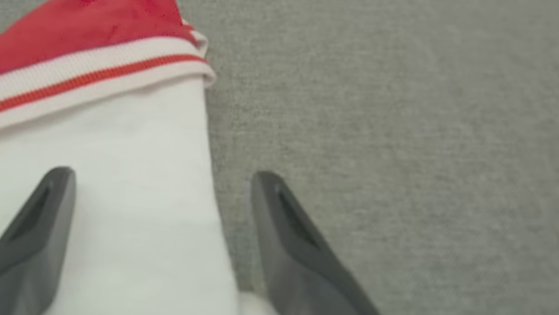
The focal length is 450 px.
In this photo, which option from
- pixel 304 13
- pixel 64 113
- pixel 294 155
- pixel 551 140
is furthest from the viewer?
pixel 304 13

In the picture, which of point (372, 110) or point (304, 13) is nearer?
point (372, 110)

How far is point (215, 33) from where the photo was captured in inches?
6.63

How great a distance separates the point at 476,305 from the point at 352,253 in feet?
0.10

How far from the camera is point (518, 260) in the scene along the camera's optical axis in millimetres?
131

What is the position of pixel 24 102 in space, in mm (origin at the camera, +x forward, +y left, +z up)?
(107, 66, 15)

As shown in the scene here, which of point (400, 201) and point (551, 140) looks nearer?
point (400, 201)

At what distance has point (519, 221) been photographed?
13.9cm

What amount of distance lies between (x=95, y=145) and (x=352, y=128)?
0.258 ft

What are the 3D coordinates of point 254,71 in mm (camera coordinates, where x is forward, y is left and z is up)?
(158, 9, 30)

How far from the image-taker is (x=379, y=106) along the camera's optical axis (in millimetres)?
157

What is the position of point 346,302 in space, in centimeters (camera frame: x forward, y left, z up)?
(7.8, -1.0, -2.3)

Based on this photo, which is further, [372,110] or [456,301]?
[372,110]

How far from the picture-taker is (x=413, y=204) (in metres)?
0.14

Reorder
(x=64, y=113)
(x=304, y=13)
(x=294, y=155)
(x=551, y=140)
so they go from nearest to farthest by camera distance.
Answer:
(x=64, y=113) → (x=294, y=155) → (x=551, y=140) → (x=304, y=13)

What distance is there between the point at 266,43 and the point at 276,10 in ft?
0.08

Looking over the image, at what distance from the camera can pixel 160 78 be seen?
4.86 inches

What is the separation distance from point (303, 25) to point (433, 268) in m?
0.10

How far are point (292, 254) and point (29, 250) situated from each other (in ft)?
0.16

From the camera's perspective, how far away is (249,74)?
0.514 feet

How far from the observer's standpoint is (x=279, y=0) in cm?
19.1

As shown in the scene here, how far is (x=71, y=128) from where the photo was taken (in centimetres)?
11.3

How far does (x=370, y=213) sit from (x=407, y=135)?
0.109 ft
